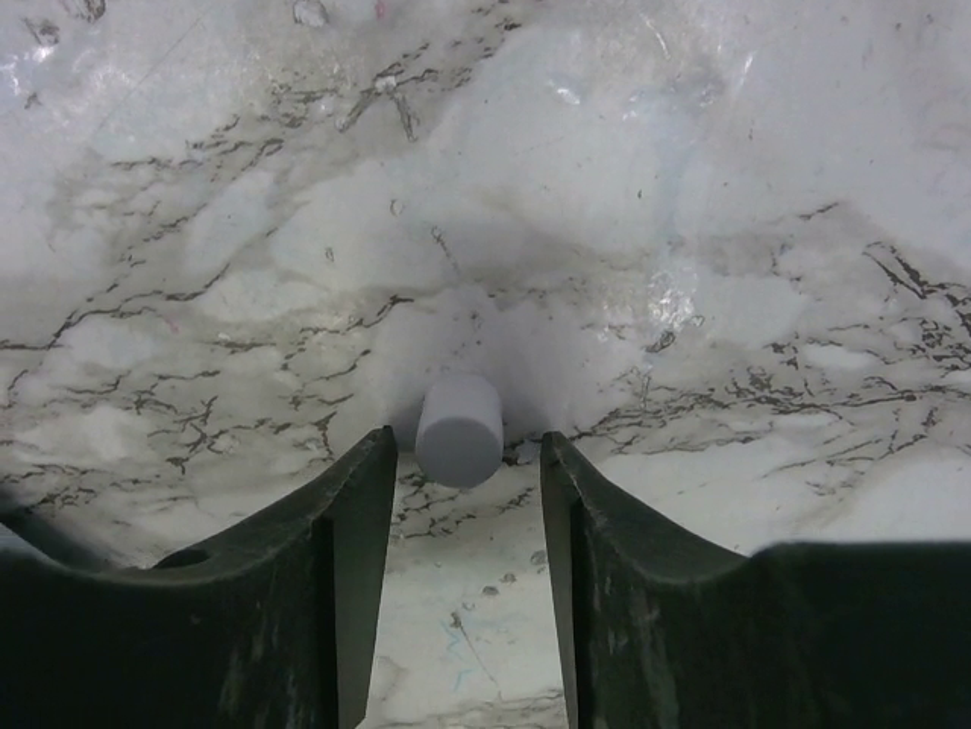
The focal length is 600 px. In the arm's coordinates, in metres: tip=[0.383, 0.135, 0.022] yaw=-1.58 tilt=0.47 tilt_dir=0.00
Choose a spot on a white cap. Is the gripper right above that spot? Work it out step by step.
White cap: pixel (460, 426)
Going straight down, the gripper lands at: (466, 446)
Offset right in the picture ≈ 0.000 m
Offset up in the picture ≈ 0.013 m
Picture right, in the arm's axes = (cos(yaw), sin(yaw)) = (cos(-1.58), sin(-1.58)) = (-0.009, -1.000)
Picture up, in the arm's axes = (-sin(yaw), cos(yaw)) = (1.000, -0.009)
Move = offset right × picture right + offset up × picture up = 0.000 × (-0.009, -1.000) + 0.013 × (1.000, -0.009) = (0.013, 0.000) m
Goal = tip + move = (0.383, 0.135) + (0.013, 0.000) = (0.396, 0.135) m
Length of the move = √(0.013² + 0.000²) = 0.013 m
Lined up (within 0.02 m)? 0.013 < 0.02, so yes
